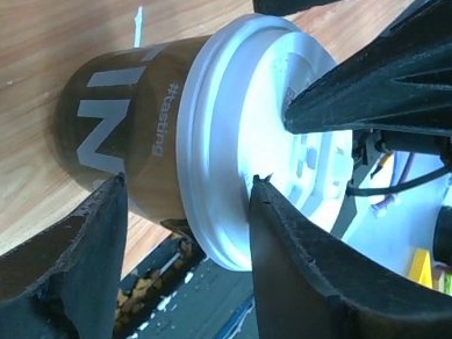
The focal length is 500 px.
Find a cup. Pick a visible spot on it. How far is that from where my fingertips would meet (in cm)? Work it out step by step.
Where the fingertips would meet: pixel (186, 188), depth ~ 14.9 cm
Cup: pixel (170, 107), depth ~ 15.6 cm
Forward = object depth - fingertip depth = 15.6 - 14.9 = 0.7 cm
Right of the fingertips ~ -0.5 cm
Down from the fingertips ~ -2.4 cm
Total distance = sqrt(forward**2 + right**2 + down**2) = sqrt(0.7**2 + (-0.5)**2 + (-2.4)**2) = 2.5 cm
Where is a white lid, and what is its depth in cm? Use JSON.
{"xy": [259, 60], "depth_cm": 15.3}
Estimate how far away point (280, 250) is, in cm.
9.5
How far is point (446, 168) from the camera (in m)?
0.454
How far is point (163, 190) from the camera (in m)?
0.159
